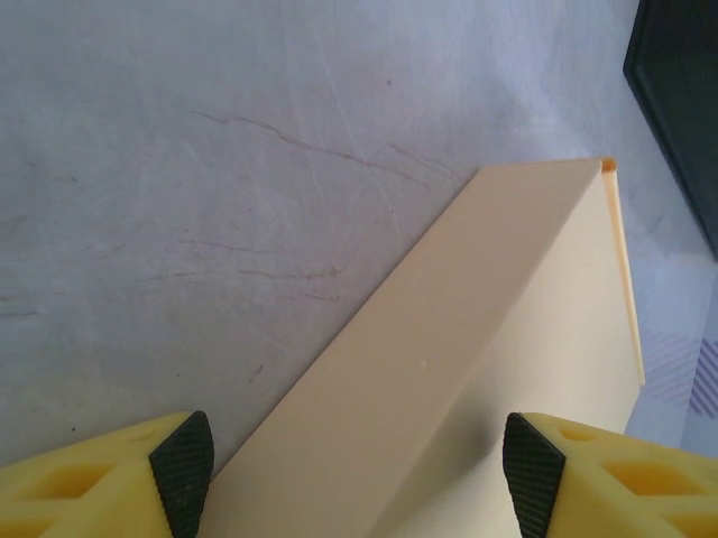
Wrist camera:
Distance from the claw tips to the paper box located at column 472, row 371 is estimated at 2.8 cm.
